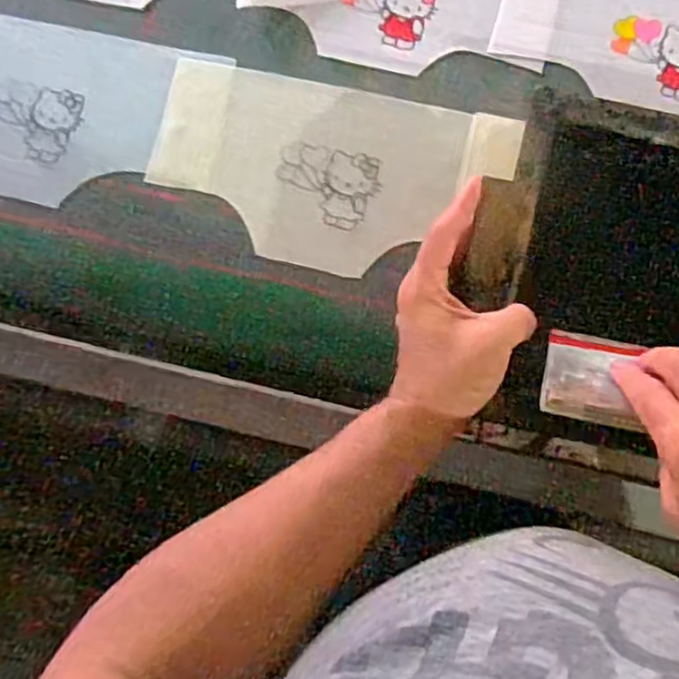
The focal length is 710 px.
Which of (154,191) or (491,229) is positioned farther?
(154,191)

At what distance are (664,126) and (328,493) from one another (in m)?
0.350

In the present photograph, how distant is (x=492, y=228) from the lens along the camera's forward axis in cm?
48.0

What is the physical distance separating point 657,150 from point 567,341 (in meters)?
0.159

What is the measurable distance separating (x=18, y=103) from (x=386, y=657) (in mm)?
547

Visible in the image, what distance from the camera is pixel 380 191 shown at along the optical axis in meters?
0.573

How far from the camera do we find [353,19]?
23.33 inches

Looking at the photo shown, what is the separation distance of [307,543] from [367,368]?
0.180m

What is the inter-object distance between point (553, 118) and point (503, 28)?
0.118 m

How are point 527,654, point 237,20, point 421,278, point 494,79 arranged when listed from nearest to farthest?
1. point 527,654
2. point 421,278
3. point 494,79
4. point 237,20

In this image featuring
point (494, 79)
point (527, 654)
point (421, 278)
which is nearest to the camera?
point (527, 654)

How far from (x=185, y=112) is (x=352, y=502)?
14.26 inches

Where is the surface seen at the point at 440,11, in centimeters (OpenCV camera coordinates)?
(8.5, -27.9, 57.2)

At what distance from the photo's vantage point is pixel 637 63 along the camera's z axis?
53.5cm

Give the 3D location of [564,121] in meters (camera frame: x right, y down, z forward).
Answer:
(0.166, -0.162, 0.494)

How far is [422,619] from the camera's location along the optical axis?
36.9 cm

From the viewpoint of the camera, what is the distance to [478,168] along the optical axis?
55.3cm

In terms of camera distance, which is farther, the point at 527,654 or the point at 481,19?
the point at 481,19

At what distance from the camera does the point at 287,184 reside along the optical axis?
0.597m

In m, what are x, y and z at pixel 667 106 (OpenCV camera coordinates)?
(0.268, -0.191, 0.529)

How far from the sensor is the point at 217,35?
61.9cm

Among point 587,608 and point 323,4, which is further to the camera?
point 323,4

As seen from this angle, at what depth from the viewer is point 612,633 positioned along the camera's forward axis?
34.1cm
